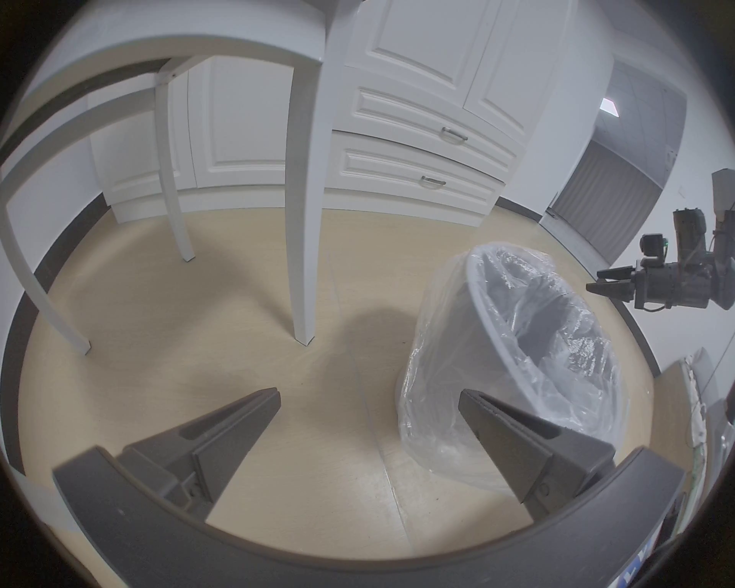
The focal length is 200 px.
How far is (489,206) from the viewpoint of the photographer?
81.4 cm

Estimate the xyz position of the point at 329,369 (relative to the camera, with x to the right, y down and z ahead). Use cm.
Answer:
(-6.2, 12.0, 30.8)

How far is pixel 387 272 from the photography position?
0.50 metres

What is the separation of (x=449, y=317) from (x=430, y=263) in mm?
457

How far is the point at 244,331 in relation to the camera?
31.2 cm

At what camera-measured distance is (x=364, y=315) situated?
39.8 centimetres

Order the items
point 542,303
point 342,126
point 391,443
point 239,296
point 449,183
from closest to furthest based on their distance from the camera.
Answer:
1. point 542,303
2. point 391,443
3. point 239,296
4. point 342,126
5. point 449,183

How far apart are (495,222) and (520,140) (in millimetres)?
615

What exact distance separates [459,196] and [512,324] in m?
0.72

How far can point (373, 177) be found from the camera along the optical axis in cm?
60.7

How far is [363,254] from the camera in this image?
1.740 ft

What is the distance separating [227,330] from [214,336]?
1.01 inches

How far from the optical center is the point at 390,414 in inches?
11.04

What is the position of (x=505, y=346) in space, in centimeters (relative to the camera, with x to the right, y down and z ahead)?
(8.6, 3.2, 10.7)

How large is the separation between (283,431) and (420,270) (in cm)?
48.8

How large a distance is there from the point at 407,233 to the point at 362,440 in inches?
24.61

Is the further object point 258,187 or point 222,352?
point 258,187

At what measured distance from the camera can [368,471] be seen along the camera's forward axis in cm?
21.8

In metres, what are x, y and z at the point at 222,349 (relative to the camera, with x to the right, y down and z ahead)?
(-0.241, 0.091, 0.279)

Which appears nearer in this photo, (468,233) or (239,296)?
(239,296)

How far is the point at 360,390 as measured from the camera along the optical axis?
0.30 m

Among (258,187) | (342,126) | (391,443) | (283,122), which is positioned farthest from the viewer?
(258,187)

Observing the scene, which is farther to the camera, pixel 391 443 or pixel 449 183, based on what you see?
pixel 449 183
